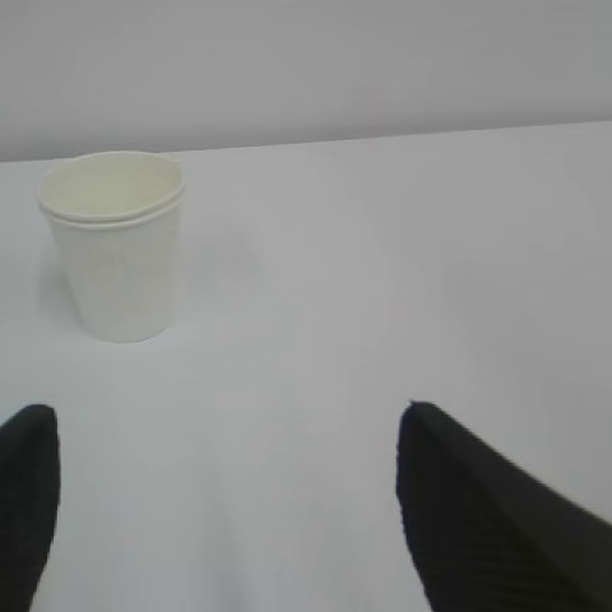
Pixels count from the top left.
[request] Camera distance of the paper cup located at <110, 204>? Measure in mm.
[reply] 346 mm.
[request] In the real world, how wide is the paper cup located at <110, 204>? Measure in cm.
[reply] 5.9 cm.
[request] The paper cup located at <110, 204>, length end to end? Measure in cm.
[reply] 10.2 cm.
